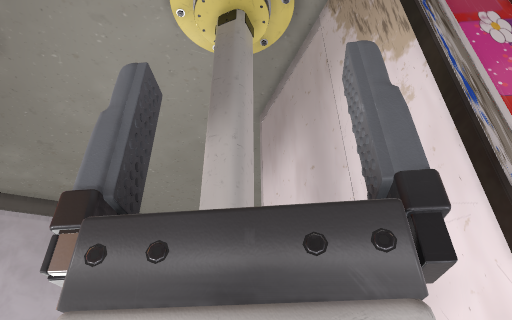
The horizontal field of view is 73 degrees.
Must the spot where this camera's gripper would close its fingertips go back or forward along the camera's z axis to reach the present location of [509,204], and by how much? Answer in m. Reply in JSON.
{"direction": "forward", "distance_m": 0.282}

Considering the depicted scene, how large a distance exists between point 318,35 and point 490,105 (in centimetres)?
64.4

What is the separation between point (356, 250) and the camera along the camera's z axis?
6.5 centimetres

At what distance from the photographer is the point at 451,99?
20.47 inches

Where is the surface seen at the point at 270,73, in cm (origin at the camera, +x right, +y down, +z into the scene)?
(5.3, -31.9, 126.7)

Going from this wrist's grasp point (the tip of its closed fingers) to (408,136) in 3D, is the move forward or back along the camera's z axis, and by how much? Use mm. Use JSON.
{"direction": "back", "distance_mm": 36}

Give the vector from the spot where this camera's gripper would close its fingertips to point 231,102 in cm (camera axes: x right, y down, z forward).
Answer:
(-4.9, -9.0, 61.0)

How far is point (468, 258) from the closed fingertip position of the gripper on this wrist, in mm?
457

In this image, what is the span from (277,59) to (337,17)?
0.305 meters

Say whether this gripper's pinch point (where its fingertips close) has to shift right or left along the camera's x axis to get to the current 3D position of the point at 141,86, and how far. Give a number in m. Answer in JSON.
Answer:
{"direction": "left", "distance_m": 0.035}

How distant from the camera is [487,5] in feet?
2.087

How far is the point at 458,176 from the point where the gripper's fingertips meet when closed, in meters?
0.467

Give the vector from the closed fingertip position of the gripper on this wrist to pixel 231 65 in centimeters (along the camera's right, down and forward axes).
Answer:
(-5.4, -18.8, 68.0)

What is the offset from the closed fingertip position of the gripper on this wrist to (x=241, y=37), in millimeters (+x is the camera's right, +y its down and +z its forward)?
(-34, -277, 743)

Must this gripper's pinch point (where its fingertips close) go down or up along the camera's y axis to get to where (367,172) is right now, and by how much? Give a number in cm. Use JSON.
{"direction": "down", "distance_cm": 3.7}

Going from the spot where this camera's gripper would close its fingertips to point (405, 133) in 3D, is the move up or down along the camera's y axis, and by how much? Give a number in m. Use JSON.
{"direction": "down", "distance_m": 0.026}

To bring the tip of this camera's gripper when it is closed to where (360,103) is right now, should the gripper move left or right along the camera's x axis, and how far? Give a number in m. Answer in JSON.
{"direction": "right", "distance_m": 0.034}

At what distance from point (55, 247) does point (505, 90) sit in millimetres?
617

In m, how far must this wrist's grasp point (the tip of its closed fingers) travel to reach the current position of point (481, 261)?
0.449

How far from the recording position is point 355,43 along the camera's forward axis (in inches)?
4.53
